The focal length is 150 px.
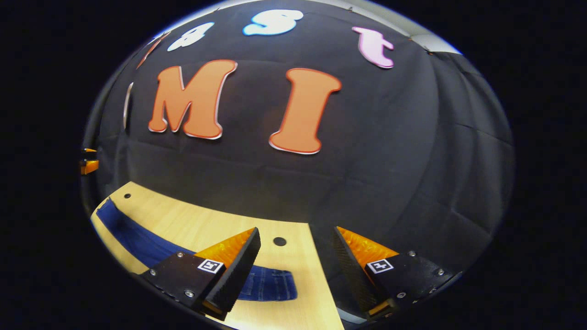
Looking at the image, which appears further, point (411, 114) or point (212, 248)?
point (411, 114)

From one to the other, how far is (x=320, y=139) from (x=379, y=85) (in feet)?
1.074

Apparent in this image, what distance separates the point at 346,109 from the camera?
394 millimetres

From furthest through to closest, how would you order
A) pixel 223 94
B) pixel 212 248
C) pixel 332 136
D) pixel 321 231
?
pixel 321 231 → pixel 332 136 → pixel 223 94 → pixel 212 248

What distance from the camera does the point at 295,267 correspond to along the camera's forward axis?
0.386 m

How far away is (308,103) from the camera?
37.4 cm

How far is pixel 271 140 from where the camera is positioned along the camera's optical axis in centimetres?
41.0

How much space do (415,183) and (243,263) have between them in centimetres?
65.4

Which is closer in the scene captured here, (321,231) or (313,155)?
(313,155)

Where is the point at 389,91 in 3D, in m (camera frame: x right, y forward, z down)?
(0.347, 0.378, -0.319)

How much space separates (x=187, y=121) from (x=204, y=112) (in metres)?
0.071

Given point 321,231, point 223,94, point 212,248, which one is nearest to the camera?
point 212,248

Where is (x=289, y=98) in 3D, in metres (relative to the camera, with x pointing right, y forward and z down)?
(-0.013, 0.363, -0.220)

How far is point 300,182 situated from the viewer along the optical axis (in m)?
0.494

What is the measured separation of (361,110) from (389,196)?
15.55 inches

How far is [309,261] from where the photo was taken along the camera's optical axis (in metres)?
0.422

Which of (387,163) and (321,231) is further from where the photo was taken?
(321,231)

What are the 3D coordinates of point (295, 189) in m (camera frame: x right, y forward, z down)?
(0.004, 0.507, 0.081)

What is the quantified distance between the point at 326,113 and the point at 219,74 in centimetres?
34.9

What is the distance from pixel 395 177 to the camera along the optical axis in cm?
47.9

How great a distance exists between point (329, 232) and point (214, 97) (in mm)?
745

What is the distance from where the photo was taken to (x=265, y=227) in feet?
1.896

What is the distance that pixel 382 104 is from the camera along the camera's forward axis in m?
0.397
